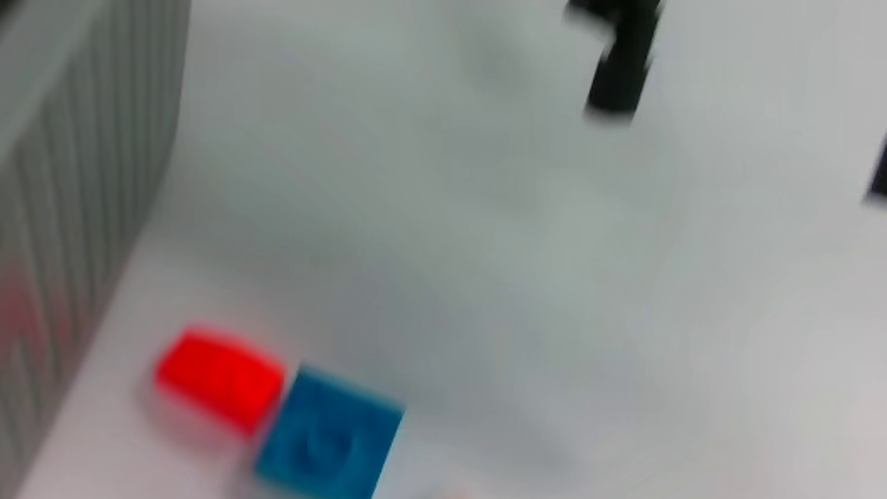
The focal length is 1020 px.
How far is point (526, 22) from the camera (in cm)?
39.2
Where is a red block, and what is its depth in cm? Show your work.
Location: (229, 378)
Edge pixels: (173, 347), (274, 404)
Size in the image = √((274 − 173)² + (404 − 347)²) = 116 px
Actual size ≈ 3.2 cm
Distance = focal length × actual size ÷ size in the image = 1020 × 3.2 ÷ 116 = 28.1 cm
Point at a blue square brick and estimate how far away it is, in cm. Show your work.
Location: (326, 447)
Edge pixels: (308, 495), (353, 388)
Size in the image = √((353 − 308)² + (495 − 388)²) = 116 px
Actual size ≈ 3.2 cm
Distance = focal length × actual size ÷ size in the image = 1020 × 3.2 ÷ 116 = 28.1 cm
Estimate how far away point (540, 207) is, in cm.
34.4
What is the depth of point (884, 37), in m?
0.43
